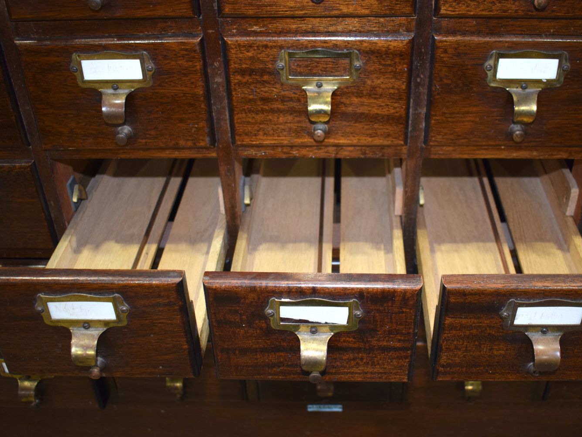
1. For a 30mm opening, is the metal tag on cabinet near (314,326) narrow enough? Write 1 for yes and 0 for no.
0
2. The open drawer near (118,278): how wide? Give it in mm. Digits only.
152
3. At what distance from the camera does the dark wood drawer front near (112,345) appear? Give it in mm. Digits only.
778
